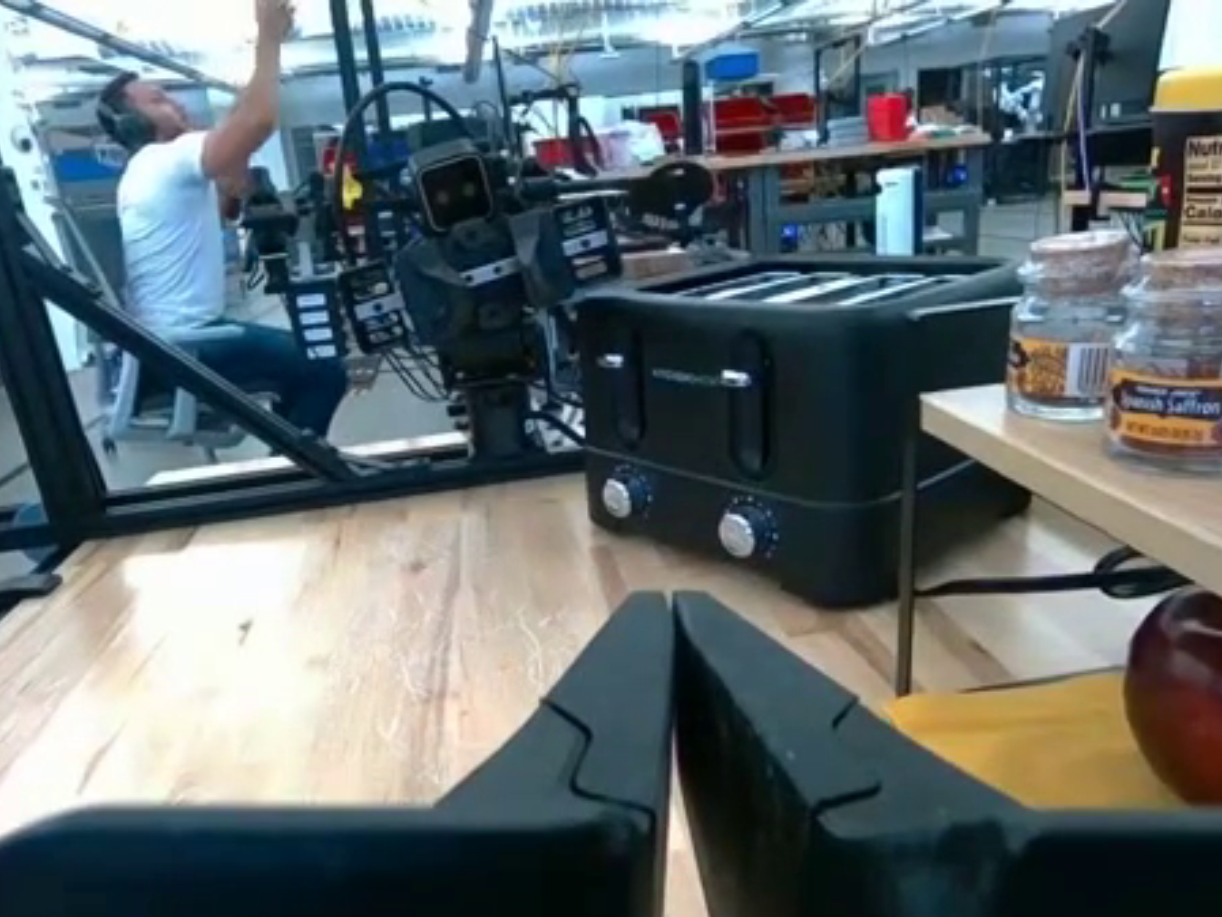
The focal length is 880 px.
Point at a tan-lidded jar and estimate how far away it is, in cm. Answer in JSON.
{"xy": [1198, 344], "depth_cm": 23.9}
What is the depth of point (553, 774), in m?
0.062
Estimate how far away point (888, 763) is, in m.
0.064
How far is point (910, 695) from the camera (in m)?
0.386
